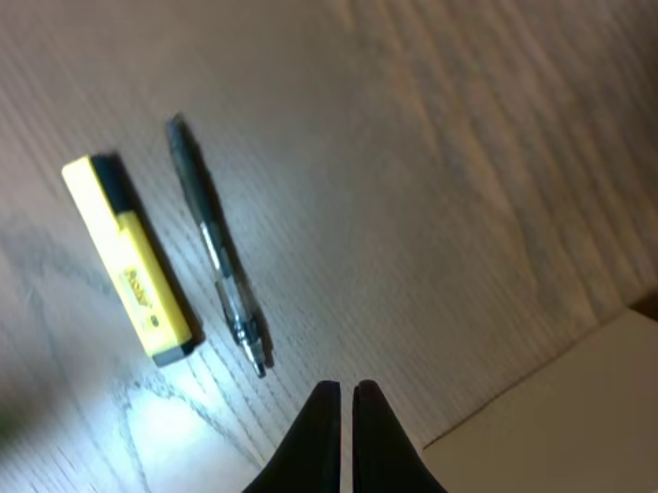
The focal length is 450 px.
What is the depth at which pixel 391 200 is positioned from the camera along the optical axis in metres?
0.225

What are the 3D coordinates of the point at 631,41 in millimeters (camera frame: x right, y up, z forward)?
(141, 96, 201)

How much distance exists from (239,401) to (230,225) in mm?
100

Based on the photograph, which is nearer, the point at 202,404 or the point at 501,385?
the point at 501,385

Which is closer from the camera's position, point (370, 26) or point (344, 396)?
point (370, 26)

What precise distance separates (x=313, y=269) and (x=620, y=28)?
0.186 m

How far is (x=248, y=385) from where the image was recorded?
0.250m

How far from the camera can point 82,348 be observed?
10.24 inches

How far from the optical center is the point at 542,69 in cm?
20.8

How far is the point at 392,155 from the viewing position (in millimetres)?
222

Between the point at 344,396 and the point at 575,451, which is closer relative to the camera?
the point at 575,451

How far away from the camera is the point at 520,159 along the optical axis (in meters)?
0.215

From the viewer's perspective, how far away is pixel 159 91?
0.232 metres

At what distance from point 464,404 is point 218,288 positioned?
0.476 ft

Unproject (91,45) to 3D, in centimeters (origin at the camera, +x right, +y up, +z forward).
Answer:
(-12.3, 10.4, 23.3)

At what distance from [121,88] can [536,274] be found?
0.234 m

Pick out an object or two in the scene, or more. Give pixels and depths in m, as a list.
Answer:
- highlighter (132, 260): 0.233 m
- pen (215, 247): 0.234 m

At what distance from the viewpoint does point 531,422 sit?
0.645ft
